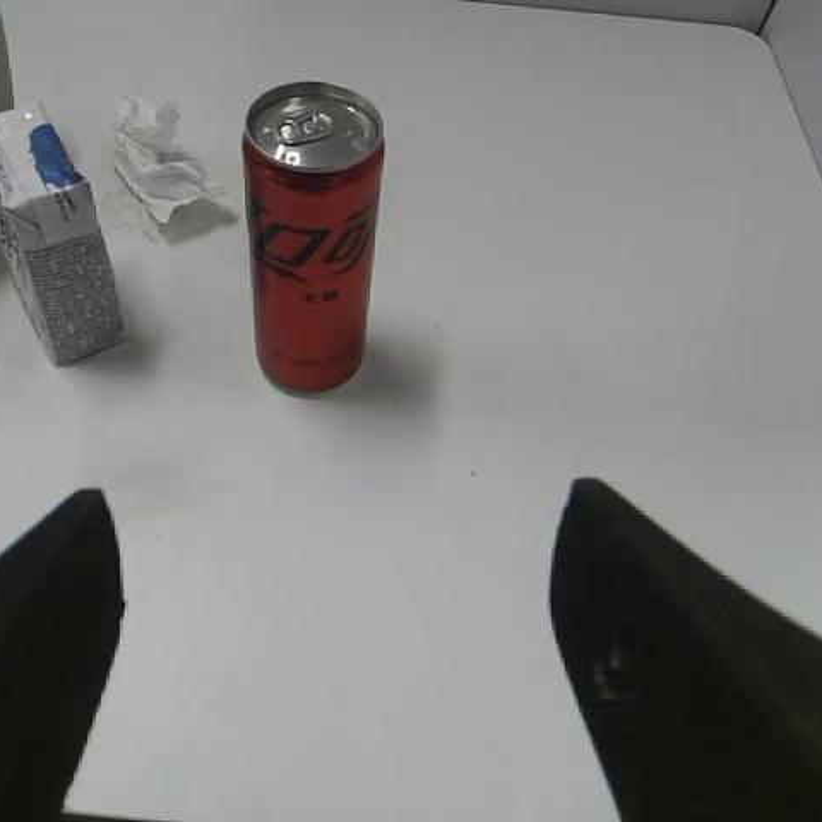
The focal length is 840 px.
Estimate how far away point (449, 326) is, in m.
0.449
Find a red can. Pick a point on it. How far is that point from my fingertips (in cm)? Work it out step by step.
Where the fingertips would meet: at (343, 556), depth ≈ 12.1 cm
Red can: at (315, 144), depth ≈ 31.2 cm
Ahead = object depth - fingertip depth = 31.2 - 12.1 = 19.1 cm
Right of the fingertips ≈ -1.2 cm
Down from the fingertips ≈ -11.3 cm
Distance = √(ahead² + right² + down²) = √(19.1² + (-1.2)² + (-11.3)²) = 22.2 cm
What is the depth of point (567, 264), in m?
0.481
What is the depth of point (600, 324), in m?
0.452
